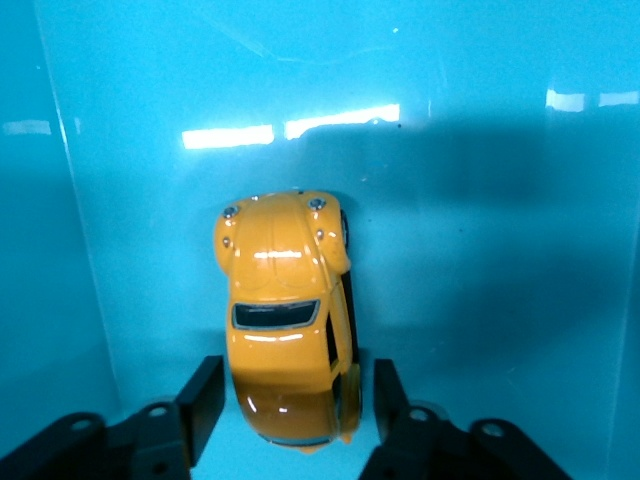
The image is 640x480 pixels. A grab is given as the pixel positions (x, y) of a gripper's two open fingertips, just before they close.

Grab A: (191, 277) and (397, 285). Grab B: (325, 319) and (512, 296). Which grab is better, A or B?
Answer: A

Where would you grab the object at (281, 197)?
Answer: [[198, 321], [416, 315]]

